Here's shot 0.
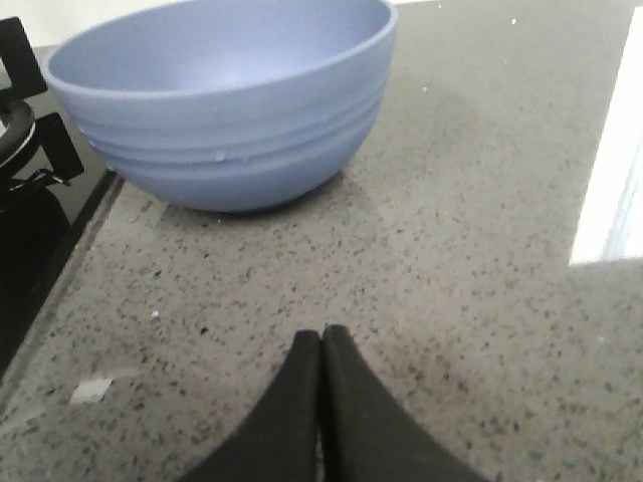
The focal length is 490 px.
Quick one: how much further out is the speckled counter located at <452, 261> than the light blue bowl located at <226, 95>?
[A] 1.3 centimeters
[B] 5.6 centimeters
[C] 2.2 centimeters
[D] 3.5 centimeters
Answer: D
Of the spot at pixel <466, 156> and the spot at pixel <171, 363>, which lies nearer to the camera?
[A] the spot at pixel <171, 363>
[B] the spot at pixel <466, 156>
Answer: A
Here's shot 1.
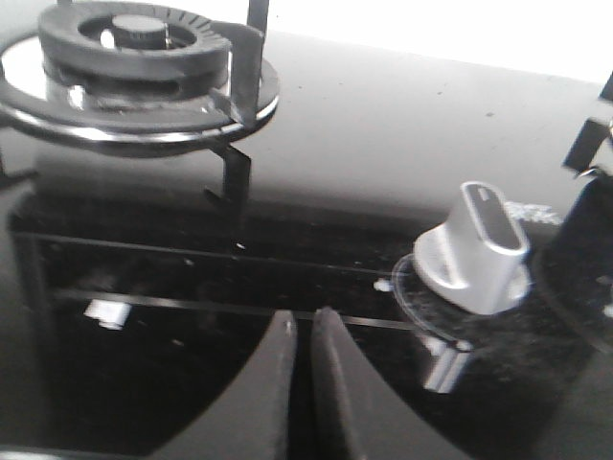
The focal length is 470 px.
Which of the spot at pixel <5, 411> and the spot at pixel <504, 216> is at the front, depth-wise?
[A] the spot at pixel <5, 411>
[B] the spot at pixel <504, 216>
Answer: A
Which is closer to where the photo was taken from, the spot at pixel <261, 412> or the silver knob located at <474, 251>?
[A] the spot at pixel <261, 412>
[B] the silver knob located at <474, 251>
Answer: A
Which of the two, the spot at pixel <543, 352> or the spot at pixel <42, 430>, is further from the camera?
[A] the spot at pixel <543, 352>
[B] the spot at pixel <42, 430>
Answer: A
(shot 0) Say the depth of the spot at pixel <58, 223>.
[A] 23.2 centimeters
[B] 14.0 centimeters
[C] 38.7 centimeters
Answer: A
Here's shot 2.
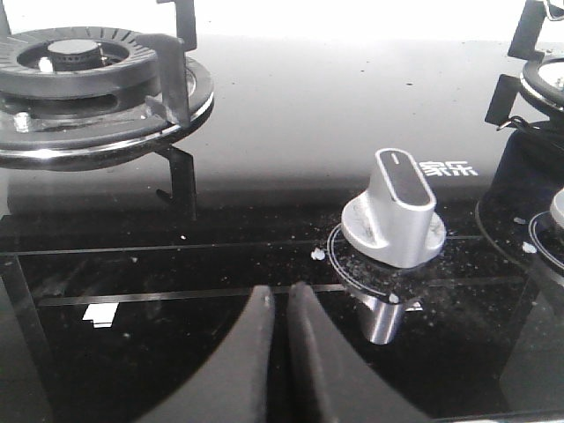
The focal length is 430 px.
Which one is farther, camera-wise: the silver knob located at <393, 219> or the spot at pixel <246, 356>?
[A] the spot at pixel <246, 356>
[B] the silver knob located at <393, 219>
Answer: B
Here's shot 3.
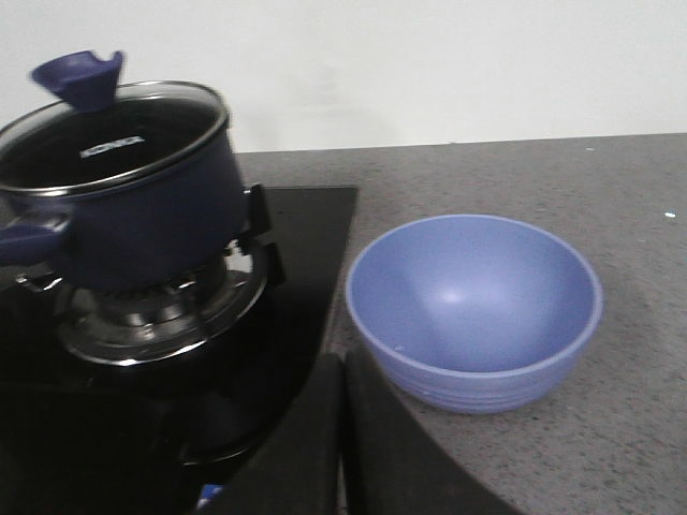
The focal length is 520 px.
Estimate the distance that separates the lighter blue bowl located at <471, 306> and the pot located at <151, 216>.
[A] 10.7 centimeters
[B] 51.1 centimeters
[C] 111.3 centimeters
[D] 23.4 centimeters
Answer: D
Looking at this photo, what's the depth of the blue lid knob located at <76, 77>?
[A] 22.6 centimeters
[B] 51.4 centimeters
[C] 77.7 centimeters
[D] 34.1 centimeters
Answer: D
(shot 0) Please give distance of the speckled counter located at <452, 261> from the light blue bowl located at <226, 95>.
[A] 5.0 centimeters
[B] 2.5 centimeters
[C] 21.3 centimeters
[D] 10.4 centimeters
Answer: D
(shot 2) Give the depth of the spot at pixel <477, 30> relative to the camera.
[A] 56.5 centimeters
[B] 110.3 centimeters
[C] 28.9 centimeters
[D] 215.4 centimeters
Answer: A
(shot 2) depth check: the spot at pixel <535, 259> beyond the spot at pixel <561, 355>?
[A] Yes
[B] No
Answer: A
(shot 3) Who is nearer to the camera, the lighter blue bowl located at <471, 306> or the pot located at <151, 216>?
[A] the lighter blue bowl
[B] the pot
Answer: B
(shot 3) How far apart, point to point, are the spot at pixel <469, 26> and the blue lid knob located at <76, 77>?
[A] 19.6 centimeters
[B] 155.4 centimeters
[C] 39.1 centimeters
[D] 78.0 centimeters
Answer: C
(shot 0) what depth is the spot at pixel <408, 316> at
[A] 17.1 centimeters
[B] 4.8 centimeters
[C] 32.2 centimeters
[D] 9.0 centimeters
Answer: A
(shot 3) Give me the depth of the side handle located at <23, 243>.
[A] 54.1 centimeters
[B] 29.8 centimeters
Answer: B
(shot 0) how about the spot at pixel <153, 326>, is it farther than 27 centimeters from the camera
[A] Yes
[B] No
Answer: B
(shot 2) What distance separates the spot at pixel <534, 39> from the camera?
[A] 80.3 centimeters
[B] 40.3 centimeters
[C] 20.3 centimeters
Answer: B
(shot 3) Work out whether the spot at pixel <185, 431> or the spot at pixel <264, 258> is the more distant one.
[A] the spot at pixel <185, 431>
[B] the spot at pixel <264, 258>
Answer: B
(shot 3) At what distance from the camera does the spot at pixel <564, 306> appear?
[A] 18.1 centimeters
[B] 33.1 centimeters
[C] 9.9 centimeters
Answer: B
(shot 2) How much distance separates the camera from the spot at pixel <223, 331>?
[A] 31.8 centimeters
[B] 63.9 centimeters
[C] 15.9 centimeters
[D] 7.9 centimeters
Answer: C
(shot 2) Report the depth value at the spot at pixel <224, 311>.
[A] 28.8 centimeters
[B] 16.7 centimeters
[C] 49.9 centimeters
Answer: B
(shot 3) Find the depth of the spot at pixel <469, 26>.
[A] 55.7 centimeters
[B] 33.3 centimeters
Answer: A
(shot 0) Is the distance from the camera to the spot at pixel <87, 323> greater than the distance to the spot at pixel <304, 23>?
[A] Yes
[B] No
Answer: B
